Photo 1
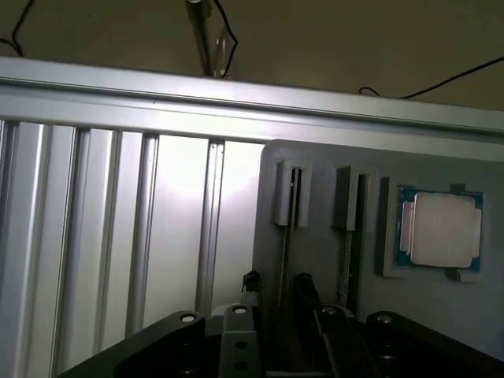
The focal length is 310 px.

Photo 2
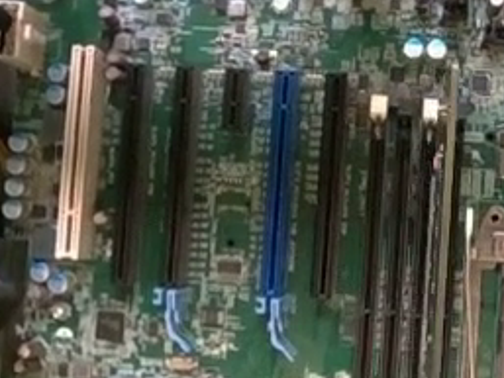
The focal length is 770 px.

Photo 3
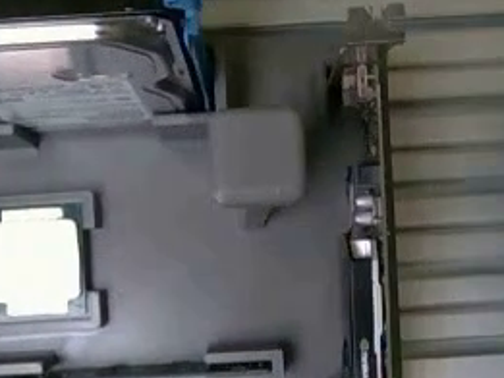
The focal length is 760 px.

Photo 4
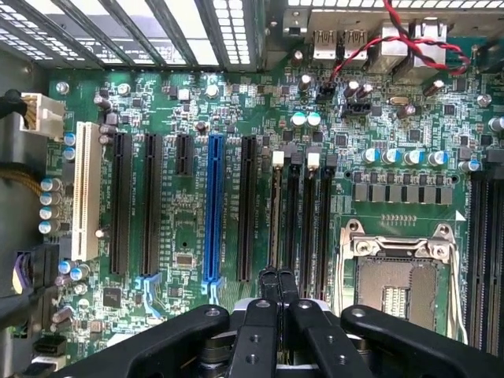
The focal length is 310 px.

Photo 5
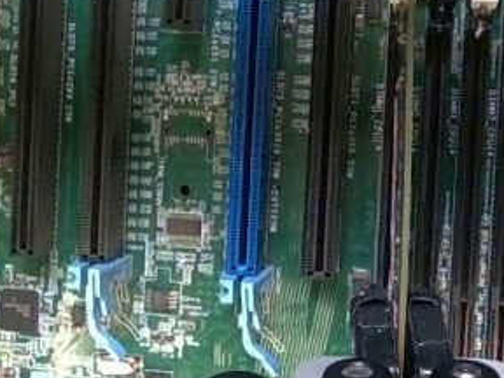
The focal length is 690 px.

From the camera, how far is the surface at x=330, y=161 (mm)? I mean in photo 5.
roughly 182 mm
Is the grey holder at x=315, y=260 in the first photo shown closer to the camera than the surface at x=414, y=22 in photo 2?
yes
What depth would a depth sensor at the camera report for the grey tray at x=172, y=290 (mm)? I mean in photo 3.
roughly 362 mm
